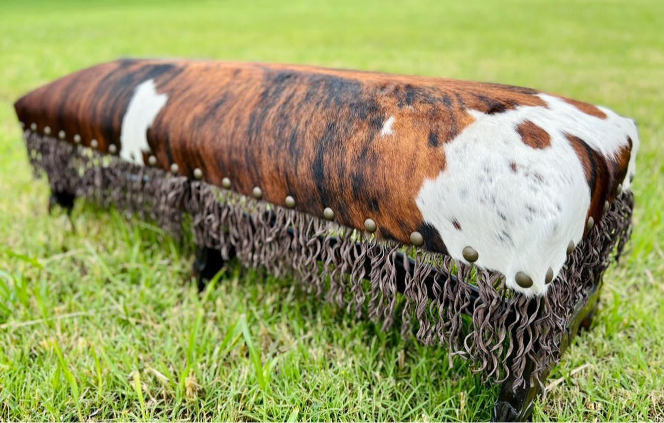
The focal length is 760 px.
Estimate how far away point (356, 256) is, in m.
1.213
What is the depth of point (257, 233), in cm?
135.9
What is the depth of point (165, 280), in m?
1.634
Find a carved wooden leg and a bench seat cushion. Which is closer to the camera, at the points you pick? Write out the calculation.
Carved wooden leg: pixel (206, 264), depth ≈ 157.4 cm
Bench seat cushion: pixel (364, 152), depth ≈ 116.3 cm
Compare the depths: 116.3 < 157.4
Answer: bench seat cushion
